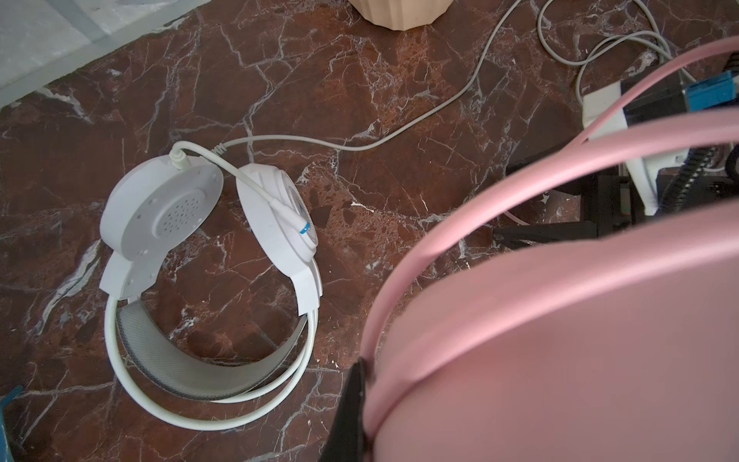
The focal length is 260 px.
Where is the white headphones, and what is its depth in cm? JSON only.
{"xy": [163, 199], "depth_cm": 19.8}
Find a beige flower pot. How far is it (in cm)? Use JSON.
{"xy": [398, 15], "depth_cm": 28.6}
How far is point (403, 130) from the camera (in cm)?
30.3
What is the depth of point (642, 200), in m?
0.197
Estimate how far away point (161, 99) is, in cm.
28.7
